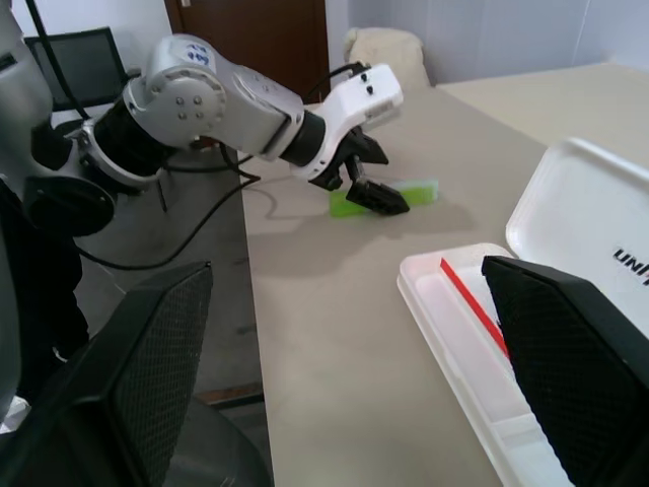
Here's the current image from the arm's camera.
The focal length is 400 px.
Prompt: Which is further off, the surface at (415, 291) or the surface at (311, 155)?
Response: The surface at (311, 155), by depth.

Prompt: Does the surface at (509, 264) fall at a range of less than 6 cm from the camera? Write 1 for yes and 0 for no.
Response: 0

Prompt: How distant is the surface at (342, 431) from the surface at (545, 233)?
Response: It comes to 18.4 cm.

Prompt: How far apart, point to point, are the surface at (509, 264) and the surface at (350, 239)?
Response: About 26.0 cm.

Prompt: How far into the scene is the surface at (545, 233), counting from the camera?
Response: Estimated at 26.6 cm.

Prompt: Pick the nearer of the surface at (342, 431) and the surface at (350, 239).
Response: The surface at (342, 431) is closest.

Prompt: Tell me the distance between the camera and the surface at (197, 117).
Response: Approximately 28.4 cm.

